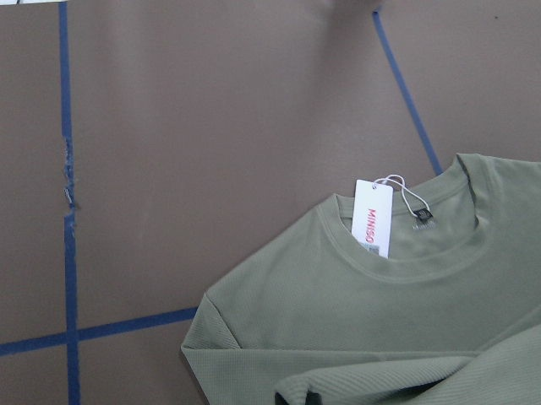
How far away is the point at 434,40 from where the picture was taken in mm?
529

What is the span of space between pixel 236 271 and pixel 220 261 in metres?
0.02

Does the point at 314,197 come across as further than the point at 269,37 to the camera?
No

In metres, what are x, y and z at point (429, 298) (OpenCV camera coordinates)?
(0.157, 0.093, 0.389)

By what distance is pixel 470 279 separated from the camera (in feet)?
1.31

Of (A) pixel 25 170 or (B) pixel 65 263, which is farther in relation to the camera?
(A) pixel 25 170

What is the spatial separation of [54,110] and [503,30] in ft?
1.95

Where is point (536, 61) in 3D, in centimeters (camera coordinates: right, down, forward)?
(36.3, -19.7, 53.5)

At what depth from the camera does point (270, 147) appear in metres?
0.44

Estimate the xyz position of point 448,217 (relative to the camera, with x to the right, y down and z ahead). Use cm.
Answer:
(19.2, 1.4, 42.6)

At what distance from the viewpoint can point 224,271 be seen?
382 millimetres

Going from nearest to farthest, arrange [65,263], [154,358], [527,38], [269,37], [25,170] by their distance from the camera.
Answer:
[154,358] < [65,263] < [25,170] < [269,37] < [527,38]

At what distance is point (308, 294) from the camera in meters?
0.37

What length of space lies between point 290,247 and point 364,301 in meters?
0.09

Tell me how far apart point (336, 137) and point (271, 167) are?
0.282 feet

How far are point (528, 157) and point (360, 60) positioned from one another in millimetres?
236

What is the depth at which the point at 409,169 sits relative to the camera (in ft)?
1.47

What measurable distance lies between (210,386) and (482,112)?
0.44 meters

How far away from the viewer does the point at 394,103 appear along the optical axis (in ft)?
1.58

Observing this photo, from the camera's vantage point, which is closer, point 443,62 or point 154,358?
point 154,358

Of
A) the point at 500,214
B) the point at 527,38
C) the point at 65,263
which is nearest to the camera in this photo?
the point at 65,263

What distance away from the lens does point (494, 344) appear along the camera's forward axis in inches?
14.75

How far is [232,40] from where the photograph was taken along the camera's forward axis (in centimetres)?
49.3
